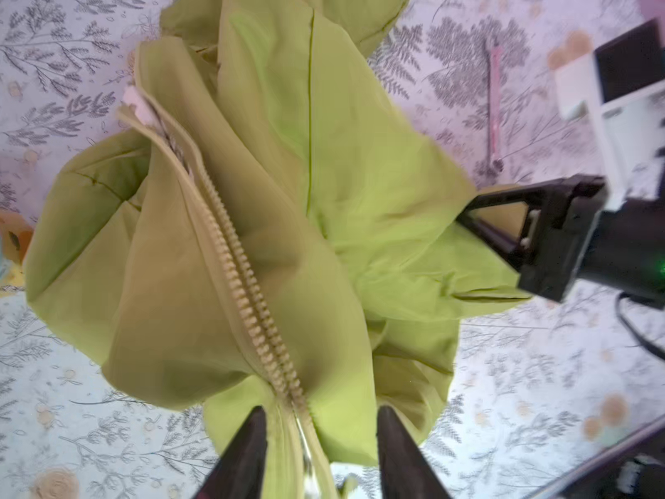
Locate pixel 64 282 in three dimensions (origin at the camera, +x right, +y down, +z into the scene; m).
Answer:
(-0.195, 0.022, 0.195)

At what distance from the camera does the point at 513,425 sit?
1.129 feet

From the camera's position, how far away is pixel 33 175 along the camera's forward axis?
26.8cm

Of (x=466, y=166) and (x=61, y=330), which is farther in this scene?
(x=466, y=166)

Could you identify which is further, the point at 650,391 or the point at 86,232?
the point at 650,391

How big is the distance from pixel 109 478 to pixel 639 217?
0.47 meters

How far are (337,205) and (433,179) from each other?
3.50 inches

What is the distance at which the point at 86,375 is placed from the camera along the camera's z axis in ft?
0.86

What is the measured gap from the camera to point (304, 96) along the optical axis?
0.727 ft

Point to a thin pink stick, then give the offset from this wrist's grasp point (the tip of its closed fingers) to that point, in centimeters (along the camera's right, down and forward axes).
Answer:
[495,99], offset (20.9, -23.1, 27.5)

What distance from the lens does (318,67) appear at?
0.22 meters

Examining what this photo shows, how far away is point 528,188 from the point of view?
0.21m

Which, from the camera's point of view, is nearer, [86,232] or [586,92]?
[586,92]

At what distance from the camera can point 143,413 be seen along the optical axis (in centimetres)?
27.0

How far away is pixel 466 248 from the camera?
0.884ft

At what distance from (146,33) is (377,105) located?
26.2cm

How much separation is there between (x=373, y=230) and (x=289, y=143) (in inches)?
3.98

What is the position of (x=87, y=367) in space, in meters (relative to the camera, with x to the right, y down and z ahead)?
(-0.244, 0.109, 0.264)
